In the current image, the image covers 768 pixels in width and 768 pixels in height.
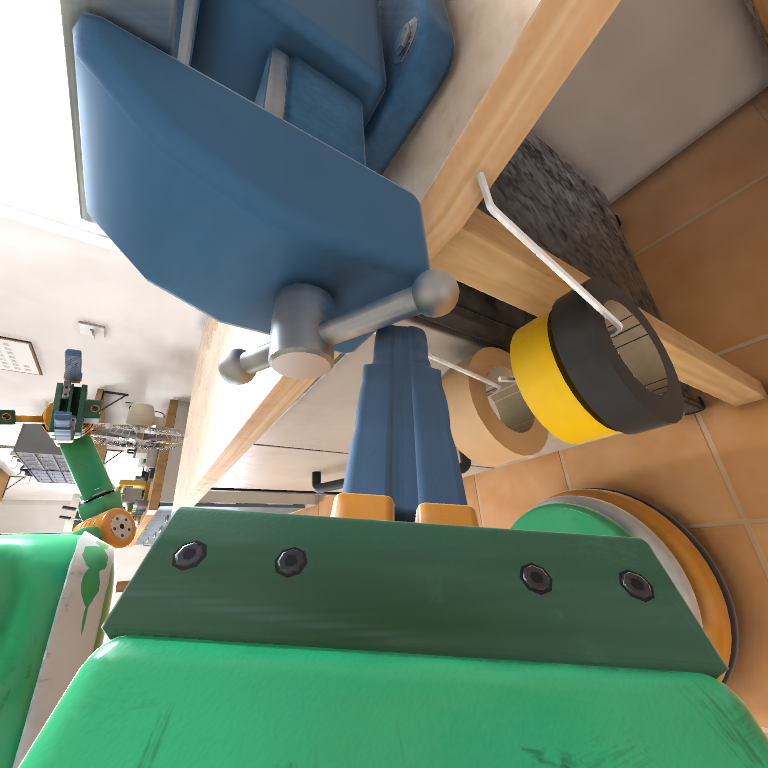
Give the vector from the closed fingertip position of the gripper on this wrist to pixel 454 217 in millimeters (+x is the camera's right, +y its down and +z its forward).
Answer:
(37, -86, 65)

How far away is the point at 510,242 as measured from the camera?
317mm

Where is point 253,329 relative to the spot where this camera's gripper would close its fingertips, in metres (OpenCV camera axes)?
(-0.076, -0.010, 0.027)

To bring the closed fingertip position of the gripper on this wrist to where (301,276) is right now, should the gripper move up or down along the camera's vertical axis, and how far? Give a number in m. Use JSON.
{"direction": "up", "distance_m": 0.028}

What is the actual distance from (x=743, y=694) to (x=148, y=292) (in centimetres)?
175.6

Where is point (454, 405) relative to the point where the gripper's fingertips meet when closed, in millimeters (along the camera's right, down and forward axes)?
(65, 41, 211)

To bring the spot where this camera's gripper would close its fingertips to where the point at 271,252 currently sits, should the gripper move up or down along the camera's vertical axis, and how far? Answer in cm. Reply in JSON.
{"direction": "up", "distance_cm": 3.3}

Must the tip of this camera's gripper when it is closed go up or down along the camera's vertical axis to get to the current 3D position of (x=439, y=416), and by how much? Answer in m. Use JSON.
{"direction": "down", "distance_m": 0.028}

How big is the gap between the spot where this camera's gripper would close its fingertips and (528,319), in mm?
338

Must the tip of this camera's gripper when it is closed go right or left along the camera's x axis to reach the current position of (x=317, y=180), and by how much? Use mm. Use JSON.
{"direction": "left", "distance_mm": 34}

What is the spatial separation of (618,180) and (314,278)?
1.131 m

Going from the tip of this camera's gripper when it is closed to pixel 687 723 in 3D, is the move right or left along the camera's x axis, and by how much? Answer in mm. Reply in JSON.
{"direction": "right", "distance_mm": 27}

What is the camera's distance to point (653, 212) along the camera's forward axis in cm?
92.3

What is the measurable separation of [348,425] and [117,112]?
0.557 meters

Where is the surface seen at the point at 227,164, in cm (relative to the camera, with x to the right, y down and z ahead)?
(-5.3, -7.5, 12.5)

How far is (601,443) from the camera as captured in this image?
924mm

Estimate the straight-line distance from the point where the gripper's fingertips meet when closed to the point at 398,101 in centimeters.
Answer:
16.5

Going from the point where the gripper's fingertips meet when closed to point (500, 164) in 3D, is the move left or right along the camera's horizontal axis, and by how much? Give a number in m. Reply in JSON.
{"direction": "right", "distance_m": 0.060}

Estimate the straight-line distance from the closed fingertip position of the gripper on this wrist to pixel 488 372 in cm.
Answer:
24.7

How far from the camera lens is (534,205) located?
0.625 m
